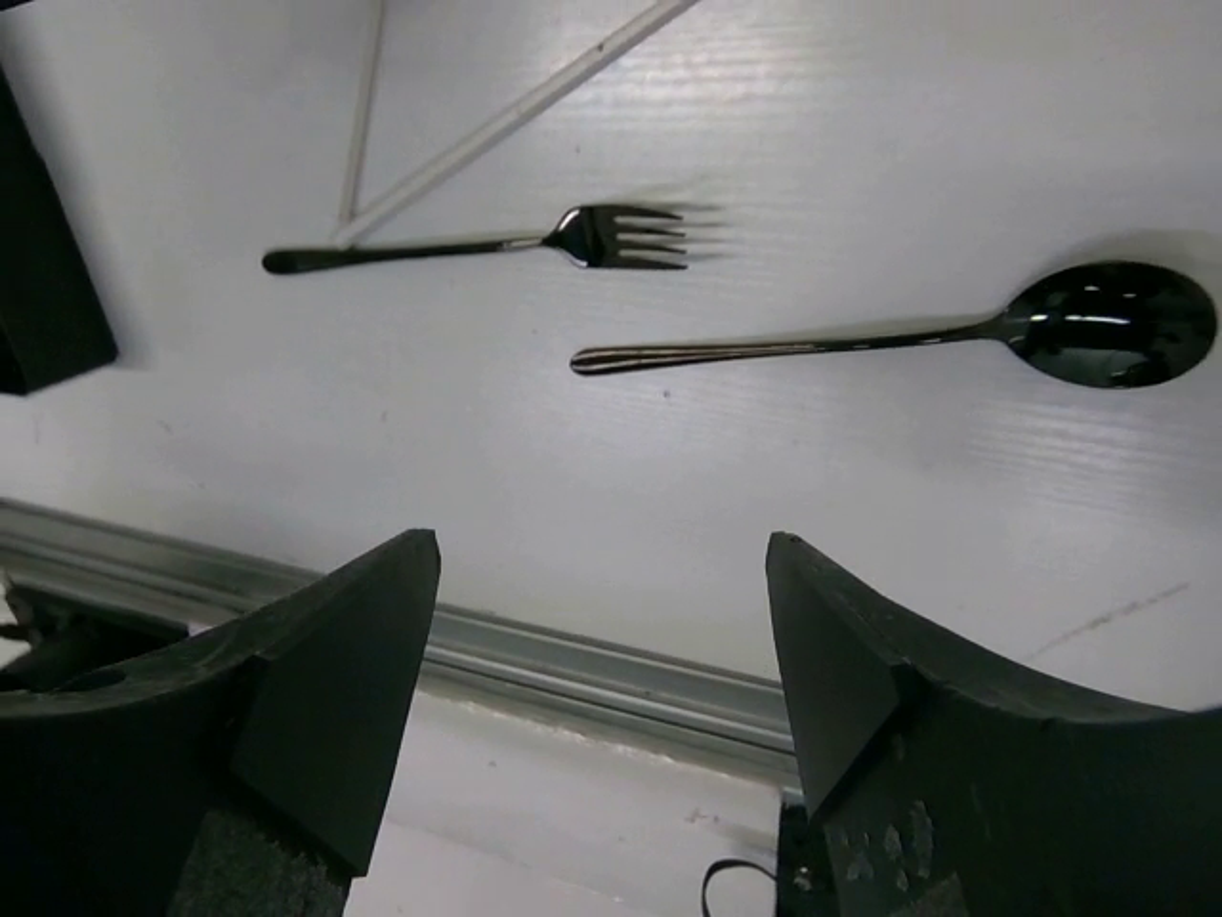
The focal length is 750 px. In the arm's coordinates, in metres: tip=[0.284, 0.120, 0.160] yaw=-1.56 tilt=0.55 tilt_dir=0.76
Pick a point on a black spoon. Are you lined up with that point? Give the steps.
Black spoon: at (1110, 323)
Spot straight below the gripper: (773, 334)
Offset right in the image ≈ 0.099 m
Offset up in the image ≈ 0.022 m
Image right, in the arm's axes = (cos(yaw), sin(yaw)) = (cos(-1.56), sin(-1.56)) = (0.011, -1.000)
Image up, in the arm's axes = (-sin(yaw), cos(yaw)) = (1.000, 0.011)
Move = offset right * image right + offset up * image up = 0.099 * (0.011, -1.000) + 0.022 * (1.000, 0.011) = (0.023, -0.099) m
Target = tip + move = (0.284, 0.120) + (0.023, -0.099) = (0.307, 0.021) m
Distance to move = sqrt(0.023^2 + (-0.099)^2) = 0.102 m
Lined up (within 0.02 m)? 0.102 >= 0.02, so no
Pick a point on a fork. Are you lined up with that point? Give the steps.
Fork: at (596, 234)
Spot straight below the gripper: (773, 334)
Offset right in the image ≈ -0.068 m
Offset up in the image ≈ 0.032 m
Image right, in the arm's axes = (cos(yaw), sin(yaw)) = (cos(-1.56), sin(-1.56)) = (0.011, -1.000)
Image up, in the arm's axes = (-sin(yaw), cos(yaw)) = (1.000, 0.011)
Move = offset right * image right + offset up * image up = -0.068 * (0.011, -1.000) + 0.032 * (1.000, 0.011) = (0.031, 0.068) m
Target = tip + move = (0.284, 0.120) + (0.031, 0.068) = (0.315, 0.188) m
Distance to move = sqrt(0.031^2 + 0.068^2) = 0.075 m
Lined up (within 0.02 m)? 0.075 >= 0.02, so no
